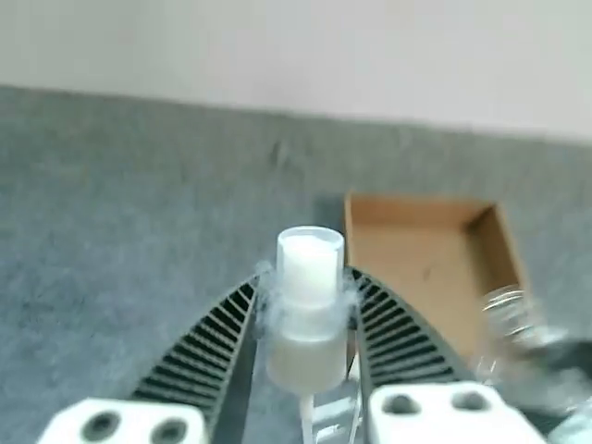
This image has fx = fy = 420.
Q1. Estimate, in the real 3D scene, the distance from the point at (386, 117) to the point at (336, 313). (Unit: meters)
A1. Somewhere around 0.445 m.

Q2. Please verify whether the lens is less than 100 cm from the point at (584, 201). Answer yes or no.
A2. Yes

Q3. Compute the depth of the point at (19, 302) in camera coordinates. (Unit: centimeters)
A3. I'd say 36.5 cm.

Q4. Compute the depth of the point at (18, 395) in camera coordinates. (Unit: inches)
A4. Maybe 12.7 in.

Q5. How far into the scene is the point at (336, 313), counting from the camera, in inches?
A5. The point at (336, 313) sits about 4.6 in away.

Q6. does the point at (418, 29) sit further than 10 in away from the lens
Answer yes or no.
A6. Yes

